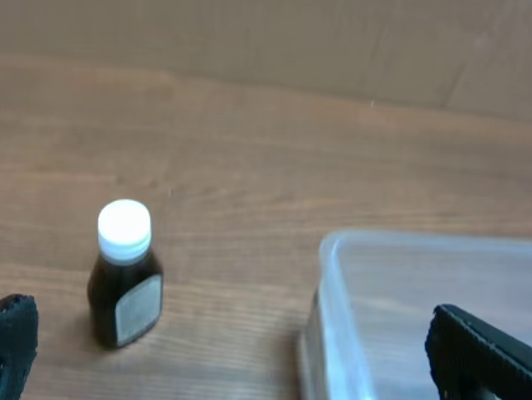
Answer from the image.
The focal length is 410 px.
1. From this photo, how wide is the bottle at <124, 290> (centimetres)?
4.3 cm
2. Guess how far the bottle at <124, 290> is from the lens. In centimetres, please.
24.7 cm
